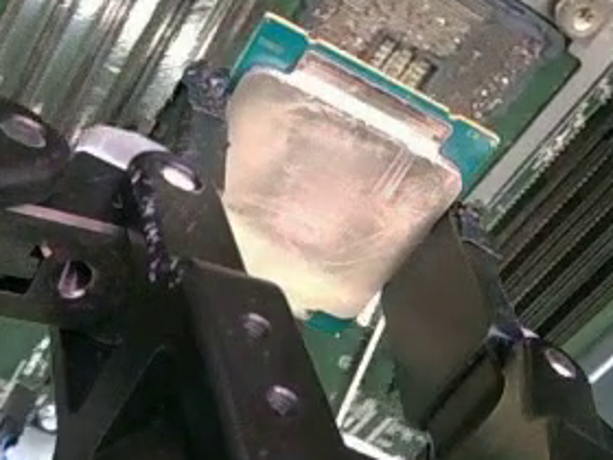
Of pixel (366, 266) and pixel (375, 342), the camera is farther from pixel (375, 342).
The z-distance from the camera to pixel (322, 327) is 17 centimeters.
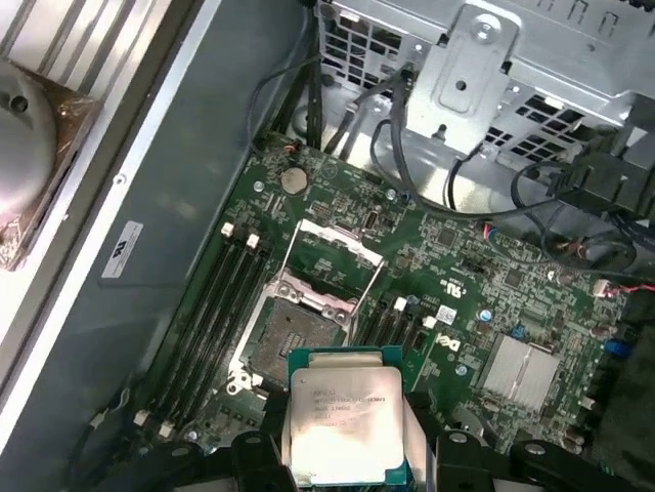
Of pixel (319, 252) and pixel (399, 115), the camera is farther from pixel (319, 252).
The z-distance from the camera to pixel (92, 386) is 24 centimeters.
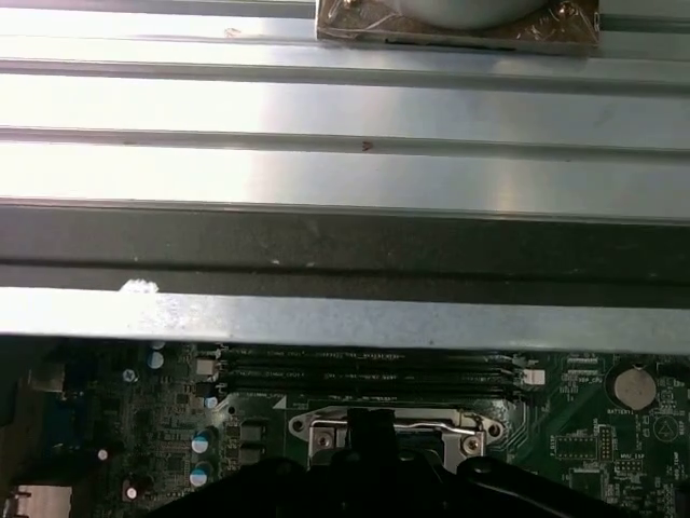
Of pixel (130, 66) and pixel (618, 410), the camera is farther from pixel (130, 66).
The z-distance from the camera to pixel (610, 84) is 25 centimeters.
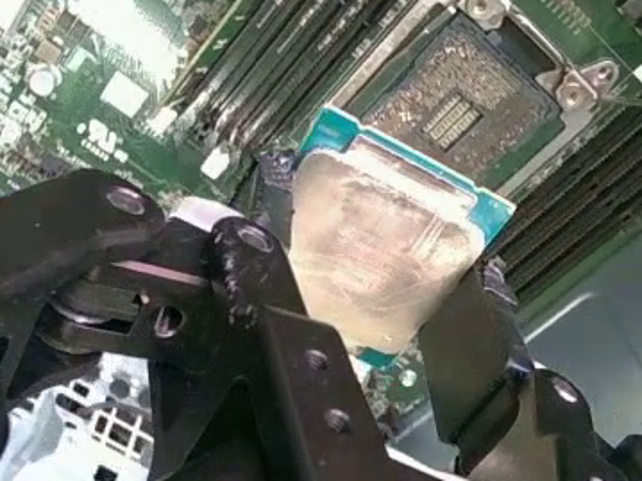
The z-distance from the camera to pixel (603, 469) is 10 centimeters.
